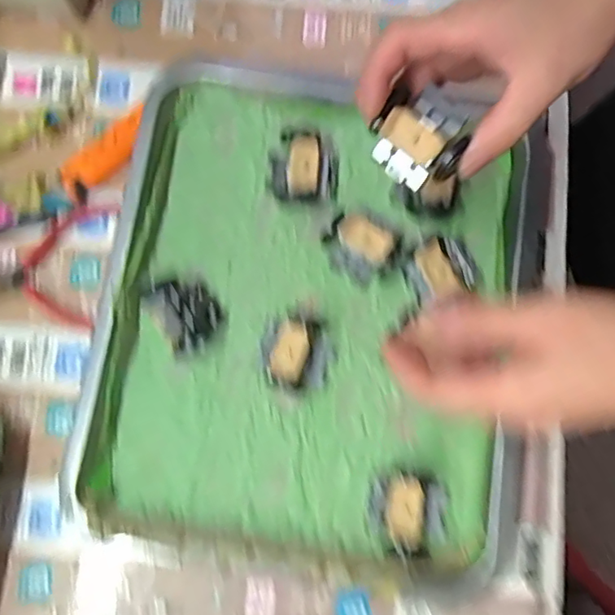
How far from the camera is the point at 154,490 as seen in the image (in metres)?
0.334

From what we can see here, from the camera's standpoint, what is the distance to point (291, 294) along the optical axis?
368 millimetres

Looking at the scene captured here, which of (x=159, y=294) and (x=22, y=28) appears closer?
(x=159, y=294)

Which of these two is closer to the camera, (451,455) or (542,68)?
(542,68)

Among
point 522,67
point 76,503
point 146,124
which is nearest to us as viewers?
point 522,67

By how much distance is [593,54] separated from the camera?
0.252m

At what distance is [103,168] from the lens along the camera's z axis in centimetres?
37.7

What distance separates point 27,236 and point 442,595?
0.341m

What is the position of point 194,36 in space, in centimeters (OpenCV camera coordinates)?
(-8.2, -19.6, 40.5)

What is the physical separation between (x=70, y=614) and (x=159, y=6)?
406 mm

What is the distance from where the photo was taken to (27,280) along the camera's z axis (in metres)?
0.367

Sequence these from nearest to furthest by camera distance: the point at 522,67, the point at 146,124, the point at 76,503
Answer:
1. the point at 522,67
2. the point at 76,503
3. the point at 146,124

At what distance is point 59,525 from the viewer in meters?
0.340

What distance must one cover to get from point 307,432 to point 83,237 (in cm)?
19.6

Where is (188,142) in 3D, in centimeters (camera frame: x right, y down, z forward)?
(-8.0, -11.1, 37.8)

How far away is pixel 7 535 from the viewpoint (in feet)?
1.121

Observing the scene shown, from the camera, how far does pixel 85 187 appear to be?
1.228ft

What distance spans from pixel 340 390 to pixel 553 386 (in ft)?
0.485

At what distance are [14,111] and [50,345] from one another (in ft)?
0.551

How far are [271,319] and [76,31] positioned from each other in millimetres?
251

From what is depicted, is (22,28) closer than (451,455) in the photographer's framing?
No

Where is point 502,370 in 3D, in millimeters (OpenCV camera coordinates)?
(83, 27, 239)

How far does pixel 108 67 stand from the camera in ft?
1.298
